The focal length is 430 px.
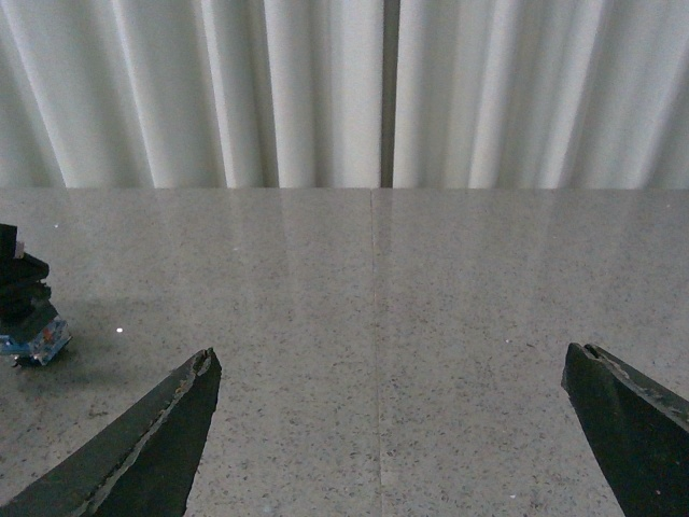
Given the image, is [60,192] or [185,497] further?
[60,192]

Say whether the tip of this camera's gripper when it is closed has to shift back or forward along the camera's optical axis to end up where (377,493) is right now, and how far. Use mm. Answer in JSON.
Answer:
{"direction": "forward", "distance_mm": 142}

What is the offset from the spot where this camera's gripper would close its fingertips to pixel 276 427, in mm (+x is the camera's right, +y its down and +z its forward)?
(-53, 85, 182)

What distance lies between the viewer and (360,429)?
28.1 cm

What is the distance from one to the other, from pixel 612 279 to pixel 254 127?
0.529m

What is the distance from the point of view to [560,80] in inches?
24.20

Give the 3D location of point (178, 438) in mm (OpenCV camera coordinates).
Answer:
(-31, 33, 79)

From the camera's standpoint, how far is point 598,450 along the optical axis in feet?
0.295

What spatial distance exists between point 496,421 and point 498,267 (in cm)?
21.4

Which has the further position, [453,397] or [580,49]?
[580,49]

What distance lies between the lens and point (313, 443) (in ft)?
0.891

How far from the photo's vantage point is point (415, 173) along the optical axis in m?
0.677

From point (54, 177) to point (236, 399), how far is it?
0.632 meters

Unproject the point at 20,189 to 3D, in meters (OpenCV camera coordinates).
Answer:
(-0.513, -0.118, 0.672)

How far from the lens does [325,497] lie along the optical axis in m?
0.241

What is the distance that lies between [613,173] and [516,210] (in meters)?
0.224

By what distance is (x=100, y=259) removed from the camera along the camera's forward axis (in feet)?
1.579

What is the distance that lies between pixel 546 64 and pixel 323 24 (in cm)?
32.2

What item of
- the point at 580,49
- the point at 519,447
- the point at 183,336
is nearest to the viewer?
the point at 519,447

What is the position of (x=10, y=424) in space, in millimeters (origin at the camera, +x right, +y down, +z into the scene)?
(-223, 108, 283)

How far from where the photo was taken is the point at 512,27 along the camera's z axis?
0.567m

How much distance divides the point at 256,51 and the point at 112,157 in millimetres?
298

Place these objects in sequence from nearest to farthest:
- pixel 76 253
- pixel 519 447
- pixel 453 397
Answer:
pixel 519 447, pixel 453 397, pixel 76 253

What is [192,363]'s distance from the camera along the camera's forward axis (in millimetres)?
89

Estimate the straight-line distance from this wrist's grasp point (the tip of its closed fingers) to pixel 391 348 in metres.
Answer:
0.256

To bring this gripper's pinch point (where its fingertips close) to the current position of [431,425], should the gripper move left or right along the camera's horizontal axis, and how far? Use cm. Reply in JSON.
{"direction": "right", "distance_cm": 4.9}

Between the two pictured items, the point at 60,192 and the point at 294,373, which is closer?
the point at 294,373
